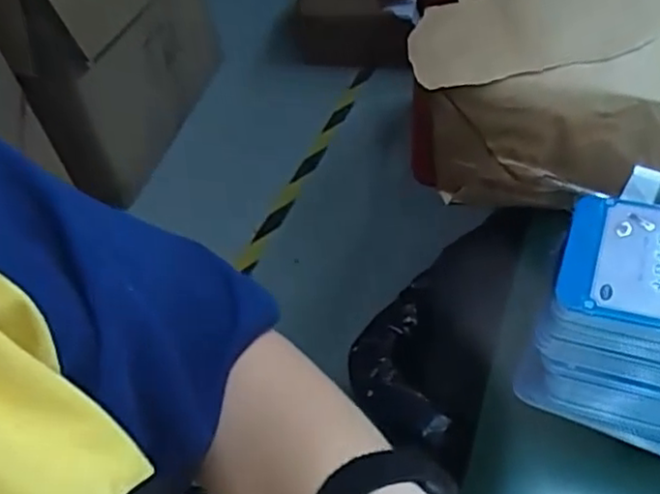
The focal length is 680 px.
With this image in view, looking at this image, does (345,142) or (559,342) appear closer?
(559,342)

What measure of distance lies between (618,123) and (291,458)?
28.7cm

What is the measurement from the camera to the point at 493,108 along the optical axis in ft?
1.520

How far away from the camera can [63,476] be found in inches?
9.09

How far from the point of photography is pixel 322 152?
5.118 feet

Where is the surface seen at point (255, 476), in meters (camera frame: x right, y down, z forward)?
(-0.030, 0.104, 0.332)

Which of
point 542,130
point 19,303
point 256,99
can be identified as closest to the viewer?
point 19,303

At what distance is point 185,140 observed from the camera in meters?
1.594

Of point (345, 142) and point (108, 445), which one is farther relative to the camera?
point (345, 142)

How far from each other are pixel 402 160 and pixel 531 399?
114.5 cm

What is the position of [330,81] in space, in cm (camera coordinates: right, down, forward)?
(1.1, -43.7, 179.2)

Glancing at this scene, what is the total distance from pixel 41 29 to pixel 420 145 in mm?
711

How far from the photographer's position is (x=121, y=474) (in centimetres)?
24.9

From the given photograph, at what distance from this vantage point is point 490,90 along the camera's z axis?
455 mm

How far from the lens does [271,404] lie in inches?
13.33

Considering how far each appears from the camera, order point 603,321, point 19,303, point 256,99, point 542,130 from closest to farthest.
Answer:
point 19,303 → point 603,321 → point 542,130 → point 256,99

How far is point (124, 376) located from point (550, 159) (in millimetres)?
315

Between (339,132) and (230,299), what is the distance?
124.7 centimetres

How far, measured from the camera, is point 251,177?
1.593 metres

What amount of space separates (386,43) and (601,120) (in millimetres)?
1382

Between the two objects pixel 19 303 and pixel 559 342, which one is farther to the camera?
pixel 559 342

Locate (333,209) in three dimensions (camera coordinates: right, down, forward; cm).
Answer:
(1.8, -9.0, 157.7)

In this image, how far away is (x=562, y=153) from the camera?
454mm
